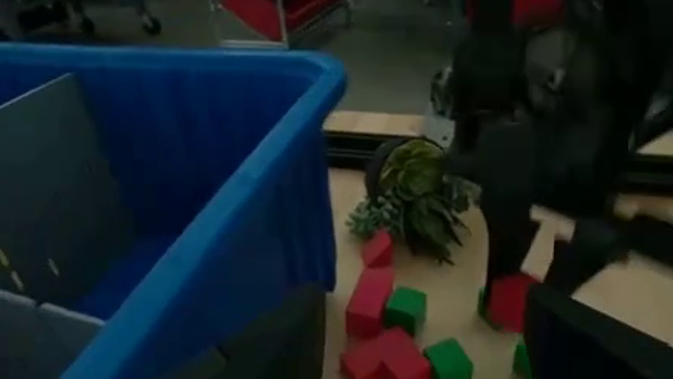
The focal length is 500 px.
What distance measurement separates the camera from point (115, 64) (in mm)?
439

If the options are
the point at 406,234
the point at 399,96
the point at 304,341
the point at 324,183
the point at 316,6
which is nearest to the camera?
the point at 304,341

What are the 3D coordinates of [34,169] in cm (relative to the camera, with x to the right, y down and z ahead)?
(-24.2, -1.5, 42.7)

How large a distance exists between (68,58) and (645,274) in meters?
0.573

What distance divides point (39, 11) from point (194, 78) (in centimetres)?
384.6

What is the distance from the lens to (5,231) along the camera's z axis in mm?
410

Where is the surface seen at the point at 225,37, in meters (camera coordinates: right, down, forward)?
(-0.675, -0.929, 3.218)

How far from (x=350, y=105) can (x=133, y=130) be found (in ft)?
6.949

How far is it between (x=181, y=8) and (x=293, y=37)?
1.649 m

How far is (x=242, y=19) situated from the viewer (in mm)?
3034

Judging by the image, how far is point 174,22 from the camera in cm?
389.5

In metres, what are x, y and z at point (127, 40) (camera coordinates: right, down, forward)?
(-1.404, -1.001, 3.595)

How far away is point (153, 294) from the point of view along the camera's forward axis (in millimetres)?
189

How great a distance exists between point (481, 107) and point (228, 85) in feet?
0.989

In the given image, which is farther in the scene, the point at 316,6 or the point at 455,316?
the point at 316,6

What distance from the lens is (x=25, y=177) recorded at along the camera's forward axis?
0.421 m

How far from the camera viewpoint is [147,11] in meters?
3.888

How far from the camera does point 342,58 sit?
3165 mm

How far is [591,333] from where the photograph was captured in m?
0.076

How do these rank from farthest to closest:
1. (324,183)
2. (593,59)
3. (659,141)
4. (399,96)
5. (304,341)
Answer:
1. (399,96)
2. (659,141)
3. (324,183)
4. (593,59)
5. (304,341)

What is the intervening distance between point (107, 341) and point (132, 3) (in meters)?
4.293

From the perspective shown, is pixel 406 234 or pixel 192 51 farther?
pixel 406 234

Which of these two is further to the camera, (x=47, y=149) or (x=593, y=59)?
(x=47, y=149)
